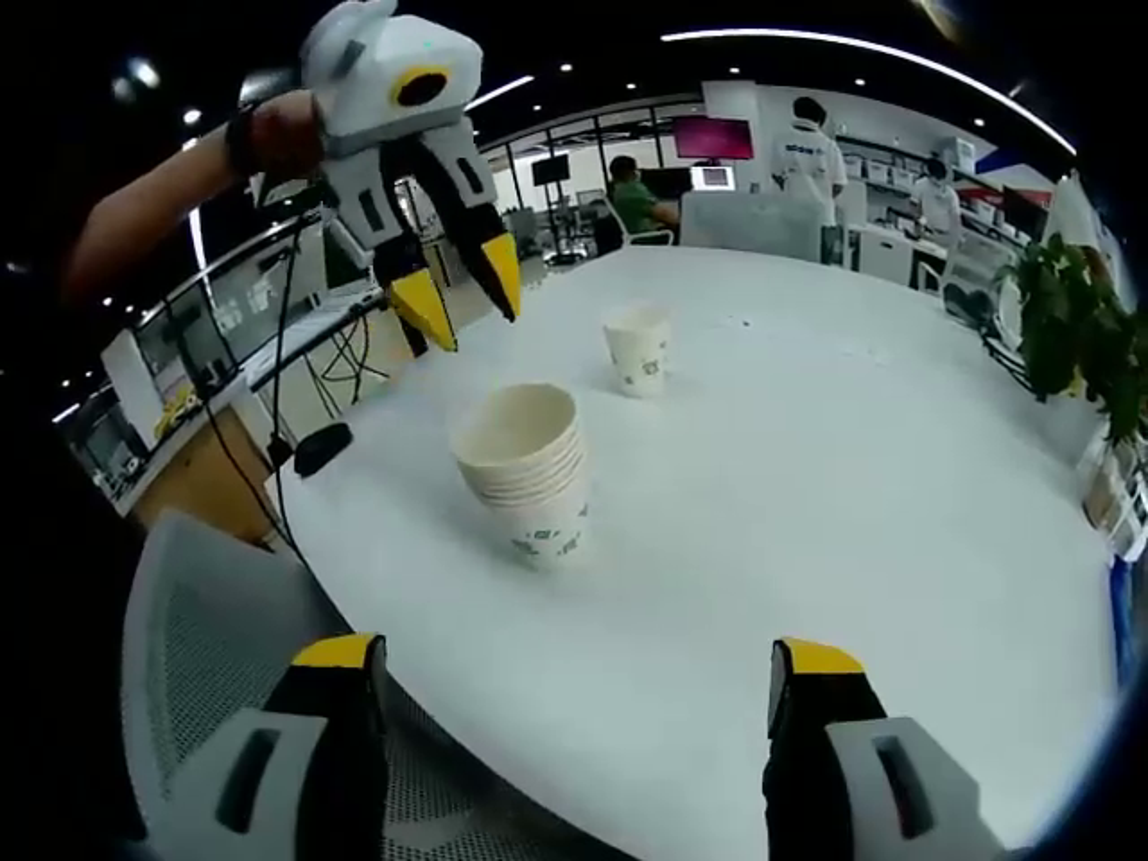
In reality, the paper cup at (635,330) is 6 cm wide.
